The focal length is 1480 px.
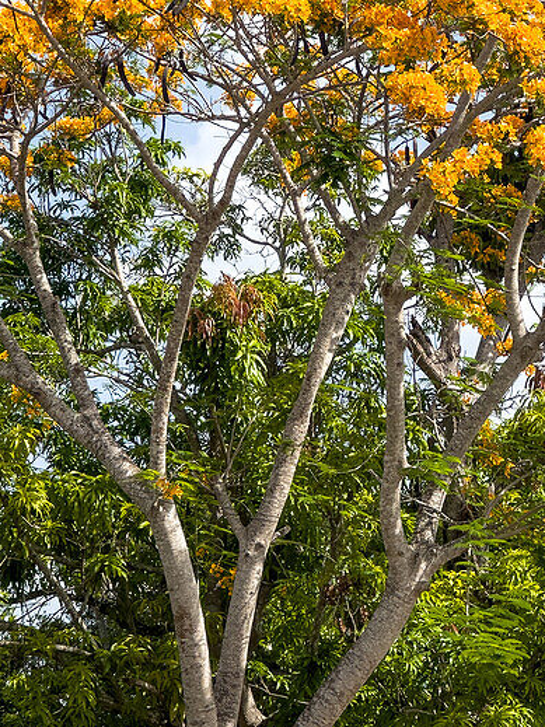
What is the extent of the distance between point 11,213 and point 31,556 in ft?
9.73

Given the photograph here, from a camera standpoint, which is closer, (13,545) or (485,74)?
(485,74)

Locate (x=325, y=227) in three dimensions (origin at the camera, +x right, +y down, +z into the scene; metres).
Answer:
(0.45, -1.15, 12.54)

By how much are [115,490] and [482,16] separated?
4.91 m

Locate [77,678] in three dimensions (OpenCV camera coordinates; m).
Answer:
(-1.44, 2.33, 11.01)

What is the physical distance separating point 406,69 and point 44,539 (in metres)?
4.99

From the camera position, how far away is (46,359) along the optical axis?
1208 cm

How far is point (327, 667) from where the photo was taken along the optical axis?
450 inches

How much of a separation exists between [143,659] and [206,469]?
1.78m

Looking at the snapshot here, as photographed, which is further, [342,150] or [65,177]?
[65,177]

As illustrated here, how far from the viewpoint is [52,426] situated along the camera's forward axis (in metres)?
12.4

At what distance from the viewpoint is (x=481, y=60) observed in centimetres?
916

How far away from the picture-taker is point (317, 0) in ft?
30.6

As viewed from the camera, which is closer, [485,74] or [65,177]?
[485,74]

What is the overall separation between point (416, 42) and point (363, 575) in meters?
4.18

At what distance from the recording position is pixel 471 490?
10.0m

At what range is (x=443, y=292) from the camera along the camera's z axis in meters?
9.65

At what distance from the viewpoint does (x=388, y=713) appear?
11023 mm

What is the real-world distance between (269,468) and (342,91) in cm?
341

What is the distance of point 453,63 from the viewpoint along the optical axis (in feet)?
28.8

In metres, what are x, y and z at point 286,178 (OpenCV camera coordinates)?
(0.10, -1.27, 10.16)
